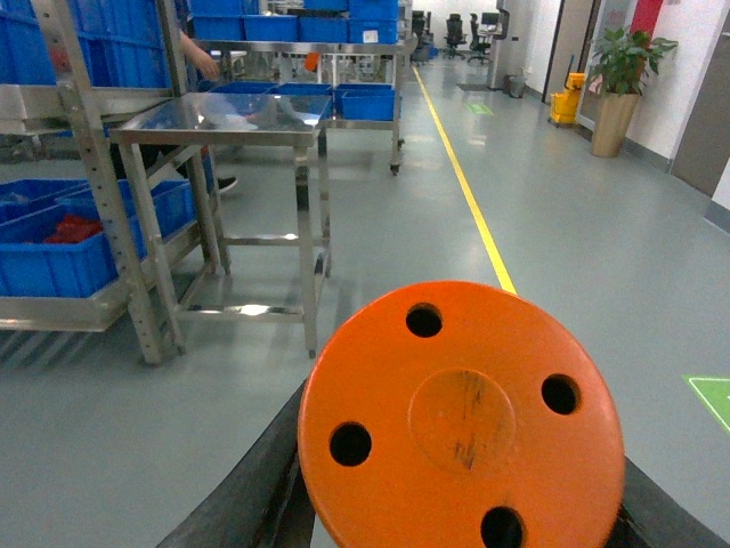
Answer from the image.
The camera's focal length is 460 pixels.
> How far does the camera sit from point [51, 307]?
50.0 in
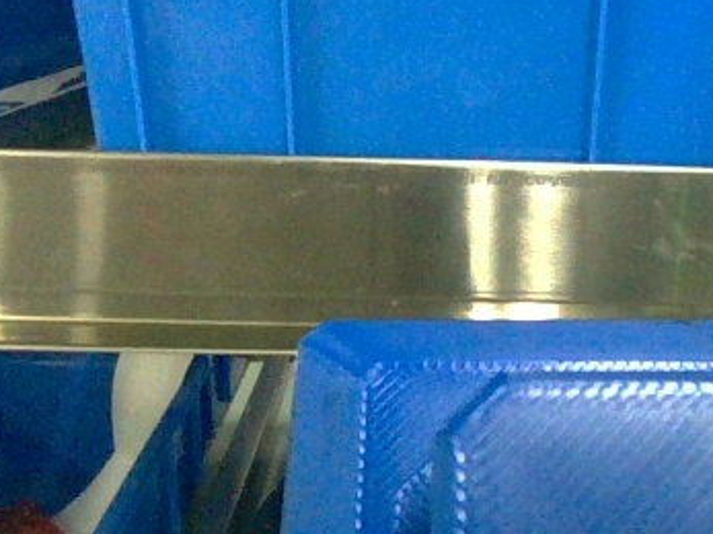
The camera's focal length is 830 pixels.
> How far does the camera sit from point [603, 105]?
14.0 in
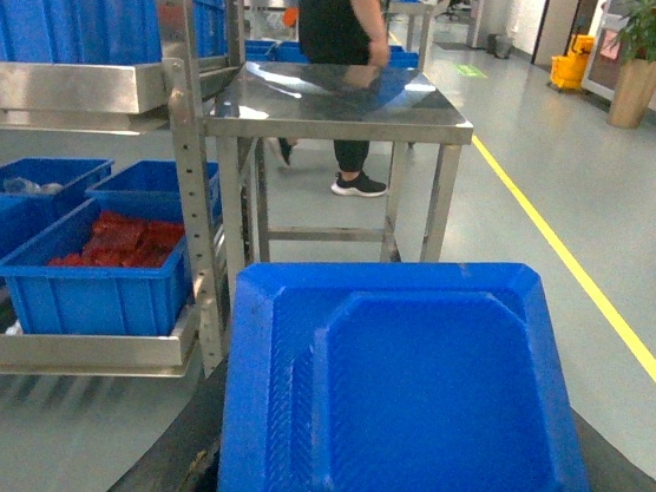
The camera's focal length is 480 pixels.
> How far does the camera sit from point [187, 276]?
44.4 in
